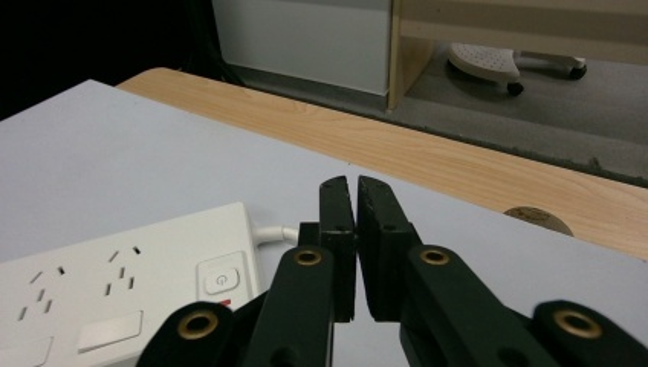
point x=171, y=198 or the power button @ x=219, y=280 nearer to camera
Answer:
The power button @ x=219, y=280.
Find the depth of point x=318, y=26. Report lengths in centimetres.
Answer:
Point x=318, y=26 sits about 133.3 centimetres away.
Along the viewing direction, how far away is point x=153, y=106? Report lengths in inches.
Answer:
About 15.2 inches.
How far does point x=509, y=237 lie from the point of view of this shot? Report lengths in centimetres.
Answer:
Close to 22.0 centimetres.
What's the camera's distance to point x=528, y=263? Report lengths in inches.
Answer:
Close to 8.1 inches.
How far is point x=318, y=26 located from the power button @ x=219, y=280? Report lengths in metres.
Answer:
The distance is about 1.336 metres.
